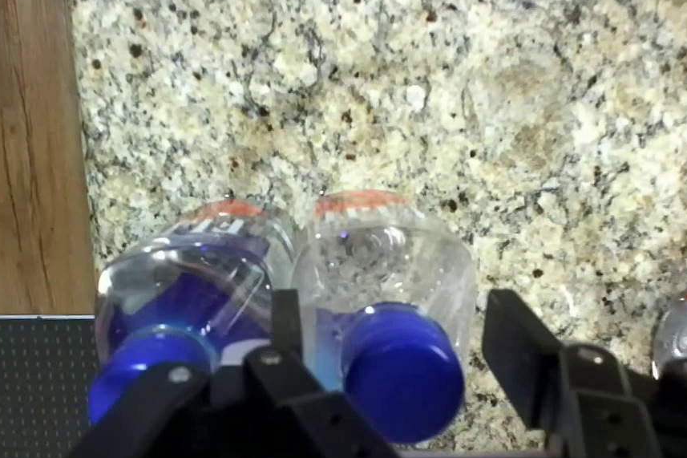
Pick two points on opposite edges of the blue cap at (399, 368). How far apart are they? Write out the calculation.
Physical span ≈ 3.3 cm
Edges: (358, 318), (447, 425)
Apparent span = √((447 − 358)² + (425 − 318)²) = 139 px
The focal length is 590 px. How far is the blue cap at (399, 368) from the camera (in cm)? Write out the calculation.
Depth = focal length × physical span / apparent span = 590 × 3.3 / 139 = 14.0 cm
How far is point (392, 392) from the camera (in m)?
0.14
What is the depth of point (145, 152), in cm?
31.2
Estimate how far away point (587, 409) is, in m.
0.10
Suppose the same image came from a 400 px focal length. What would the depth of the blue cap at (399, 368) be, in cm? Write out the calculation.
Depth = focal length × physical span / apparent span = 400 × 3.3 / 139 = 9.5 cm
